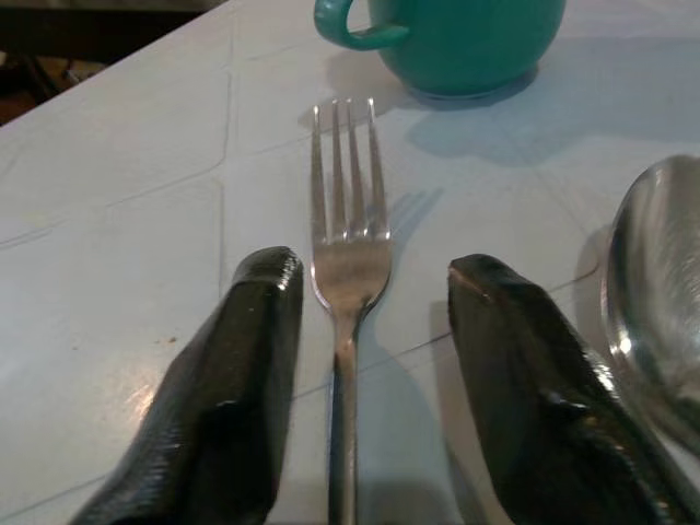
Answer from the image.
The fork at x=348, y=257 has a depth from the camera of 13 cm.
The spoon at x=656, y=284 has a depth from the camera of 9 cm.
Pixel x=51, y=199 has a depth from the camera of 18 cm.
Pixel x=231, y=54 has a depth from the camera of 25 cm.
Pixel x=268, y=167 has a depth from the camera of 16 cm.
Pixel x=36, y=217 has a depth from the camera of 17 cm.
